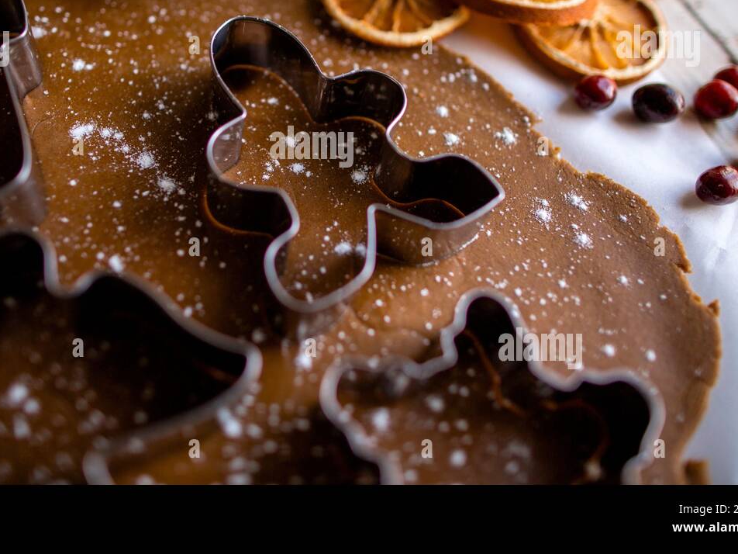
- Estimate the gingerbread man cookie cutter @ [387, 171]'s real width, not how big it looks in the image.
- Around 6.8 centimetres.
